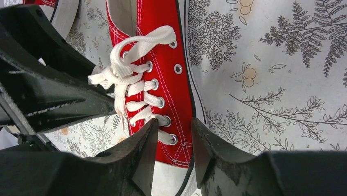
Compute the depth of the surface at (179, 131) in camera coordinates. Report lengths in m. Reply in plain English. 0.148 meters or so.
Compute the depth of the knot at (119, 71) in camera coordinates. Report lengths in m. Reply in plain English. 0.137 meters or so.
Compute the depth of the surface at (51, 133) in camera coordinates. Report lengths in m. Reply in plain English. 0.380 meters or so.
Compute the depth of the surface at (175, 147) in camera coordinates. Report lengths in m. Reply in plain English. 0.151 meters or so.
